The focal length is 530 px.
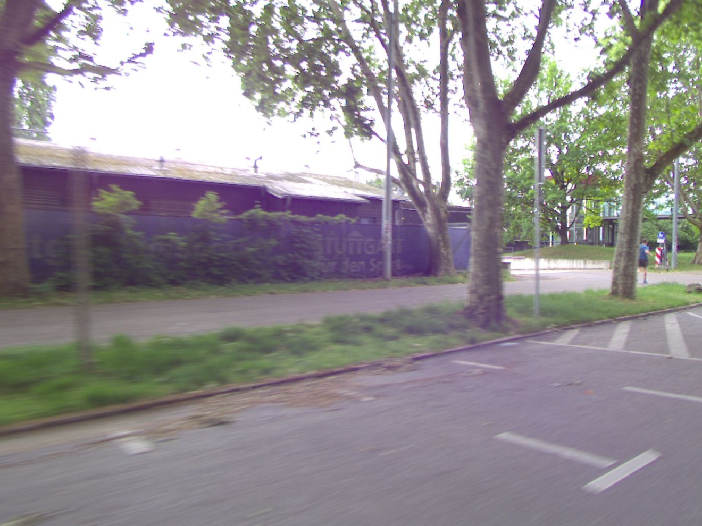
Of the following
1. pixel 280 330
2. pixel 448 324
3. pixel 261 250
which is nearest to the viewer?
pixel 280 330

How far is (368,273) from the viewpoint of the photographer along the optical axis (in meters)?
19.5

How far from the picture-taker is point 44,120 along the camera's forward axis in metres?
56.9

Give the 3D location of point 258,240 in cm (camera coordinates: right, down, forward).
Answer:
(-286, -69, 1650)

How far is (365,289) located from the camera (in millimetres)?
15764

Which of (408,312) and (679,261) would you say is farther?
(679,261)

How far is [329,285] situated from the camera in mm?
15968

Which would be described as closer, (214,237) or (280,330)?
(280,330)

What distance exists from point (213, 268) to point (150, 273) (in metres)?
1.78

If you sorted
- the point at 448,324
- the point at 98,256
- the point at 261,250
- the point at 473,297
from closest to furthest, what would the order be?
the point at 448,324 < the point at 473,297 < the point at 98,256 < the point at 261,250

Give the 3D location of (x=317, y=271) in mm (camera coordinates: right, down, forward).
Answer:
(-1118, 256, 17809)

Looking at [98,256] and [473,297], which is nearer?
[473,297]

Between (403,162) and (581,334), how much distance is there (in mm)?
10975

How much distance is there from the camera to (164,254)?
14.9m

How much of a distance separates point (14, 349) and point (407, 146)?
1765cm

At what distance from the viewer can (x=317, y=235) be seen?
1781 cm

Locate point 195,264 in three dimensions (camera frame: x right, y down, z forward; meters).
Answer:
(-4.44, 0.05, 15.33)

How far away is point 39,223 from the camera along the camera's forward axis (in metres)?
13.0

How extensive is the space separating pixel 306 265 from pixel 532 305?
746 cm

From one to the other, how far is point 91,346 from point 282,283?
8700mm

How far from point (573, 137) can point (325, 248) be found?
24.0 m

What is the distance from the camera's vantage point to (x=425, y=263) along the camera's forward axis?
70.3 feet

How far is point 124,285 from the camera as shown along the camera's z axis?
14226 millimetres
